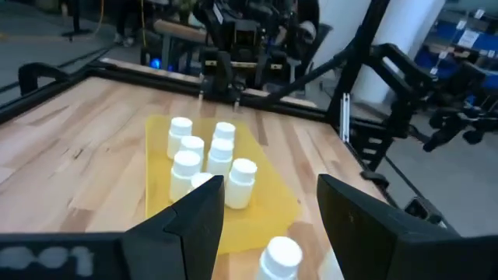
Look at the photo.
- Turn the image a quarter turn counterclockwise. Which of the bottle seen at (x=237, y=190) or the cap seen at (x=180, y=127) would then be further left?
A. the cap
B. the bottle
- A
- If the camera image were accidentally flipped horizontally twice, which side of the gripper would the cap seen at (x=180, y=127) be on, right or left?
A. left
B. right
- A
